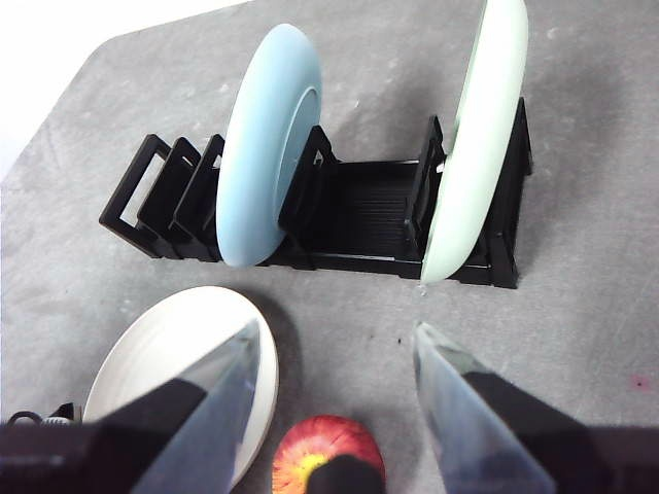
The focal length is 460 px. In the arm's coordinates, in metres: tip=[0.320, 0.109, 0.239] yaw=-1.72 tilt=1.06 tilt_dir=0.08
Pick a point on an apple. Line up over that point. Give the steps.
Apple: pixel (321, 437)
Where the gripper would land: (461, 480)
Offset right in the image ≈ -0.074 m
Offset up in the image ≈ 0.018 m
Image right, in the arm's axes = (cos(yaw), sin(yaw)) = (cos(-1.72), sin(-1.72)) = (-0.149, -0.989)
Image up, in the arm's axes = (-sin(yaw), cos(yaw)) = (0.989, -0.149)
Move = offset right × image right + offset up × image up = -0.074 × (-0.149, -0.989) + 0.018 × (0.989, -0.149) = (0.029, 0.071) m
New position = tip + move = (0.320, 0.109) + (0.029, 0.071) = (0.349, 0.180) m
Distance to move = √(0.029² + 0.071²) = 0.077 m
Lined up before the move (within 0.02 m)? 0.077 ≥ 0.02, so no
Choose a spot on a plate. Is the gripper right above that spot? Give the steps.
Plate: pixel (275, 113)
Where the gripper would land: (461, 480)
Offset right in the image ≈ -0.064 m
Offset up in the image ≈ 0.192 m
Image right, in the arm's axes = (cos(yaw), sin(yaw)) = (cos(-1.72), sin(-1.72)) = (-0.149, -0.989)
Image up, in the arm's axes = (-sin(yaw), cos(yaw)) = (0.989, -0.149)
Move = offset right × image right + offset up × image up = -0.064 × (-0.149, -0.989) + 0.192 × (0.989, -0.149) = (0.199, 0.035) m
New position = tip + move = (0.320, 0.109) + (0.199, 0.035) = (0.519, 0.144) m
Distance to move = √(0.199² + 0.035²) = 0.202 m
Lined up (within 0.02 m)? 0.202 ≥ 0.02, so no
